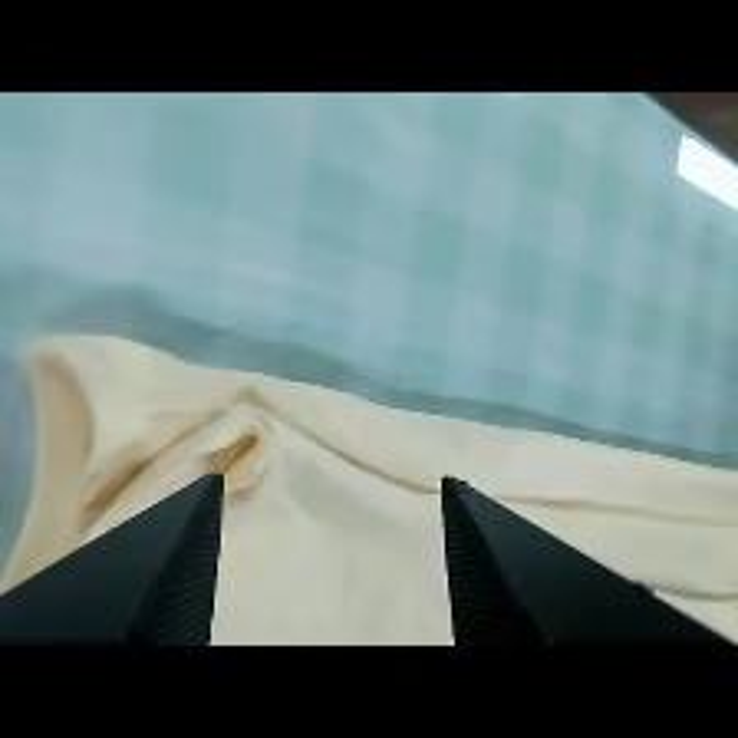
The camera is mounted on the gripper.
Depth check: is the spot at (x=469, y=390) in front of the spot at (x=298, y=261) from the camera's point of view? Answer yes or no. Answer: no
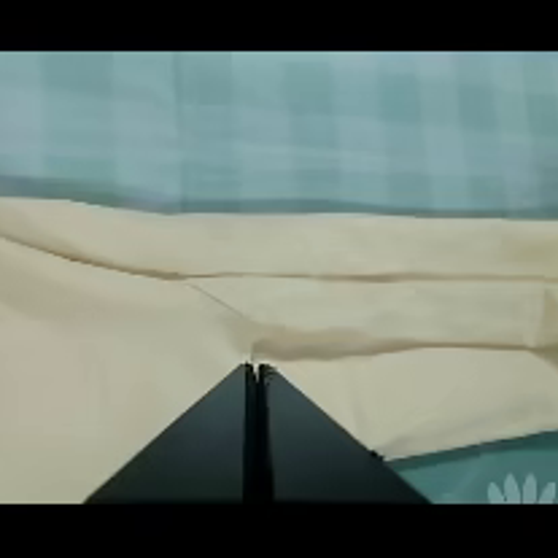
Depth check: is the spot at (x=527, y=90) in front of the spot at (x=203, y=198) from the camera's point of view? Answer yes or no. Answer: no
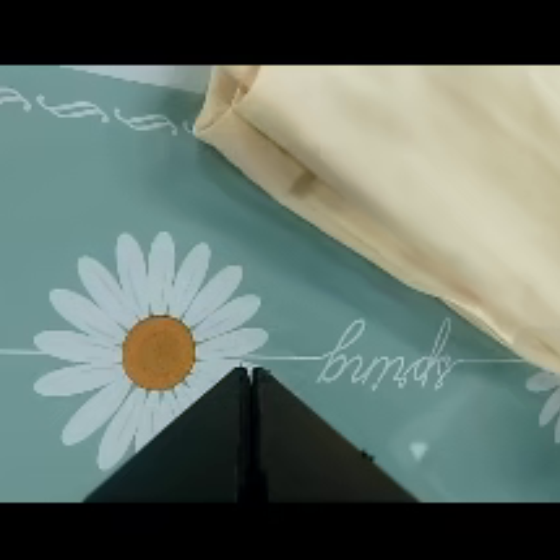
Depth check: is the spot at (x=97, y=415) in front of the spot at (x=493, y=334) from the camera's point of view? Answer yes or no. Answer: yes
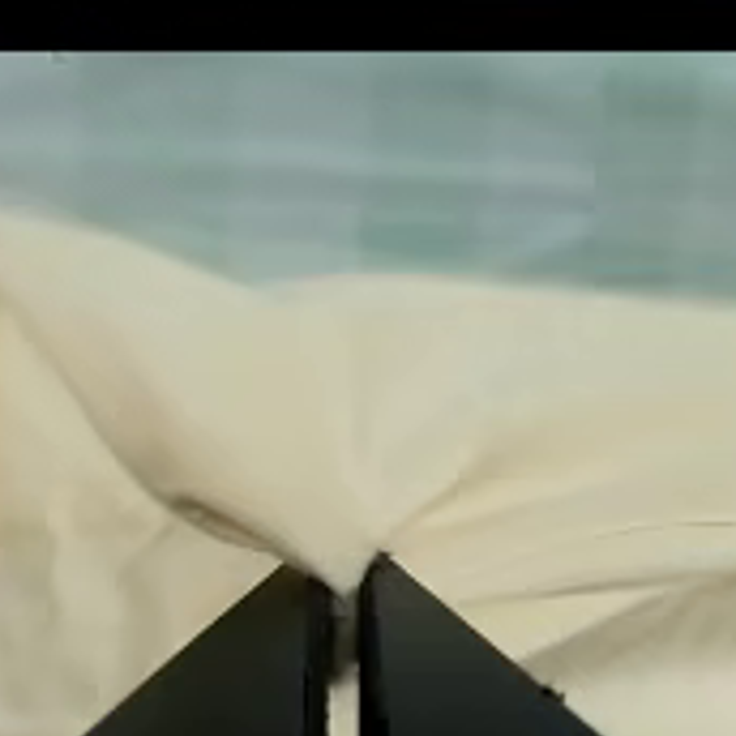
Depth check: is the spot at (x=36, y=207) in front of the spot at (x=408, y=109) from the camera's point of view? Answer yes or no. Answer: yes
